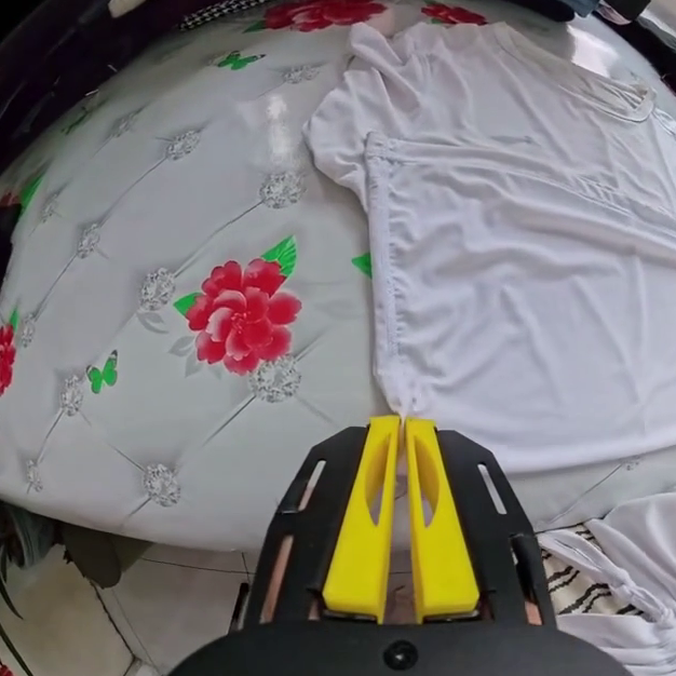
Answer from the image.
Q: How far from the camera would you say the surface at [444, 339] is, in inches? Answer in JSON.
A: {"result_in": 7.6}
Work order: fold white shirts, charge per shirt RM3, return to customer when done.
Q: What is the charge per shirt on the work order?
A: RM3
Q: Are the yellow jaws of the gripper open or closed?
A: Closed or nearly closed
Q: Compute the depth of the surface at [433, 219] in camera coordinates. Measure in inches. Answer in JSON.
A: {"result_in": 8.0}
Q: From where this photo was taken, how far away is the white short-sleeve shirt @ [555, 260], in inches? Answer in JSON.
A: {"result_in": 7.7}
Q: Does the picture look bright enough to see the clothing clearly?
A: Yes, it is well lit
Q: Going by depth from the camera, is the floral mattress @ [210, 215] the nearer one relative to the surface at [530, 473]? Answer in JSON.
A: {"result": false}
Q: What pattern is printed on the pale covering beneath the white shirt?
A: It has red flowers with green leaves, green butterflies and a tufted design with jewel-like studs.
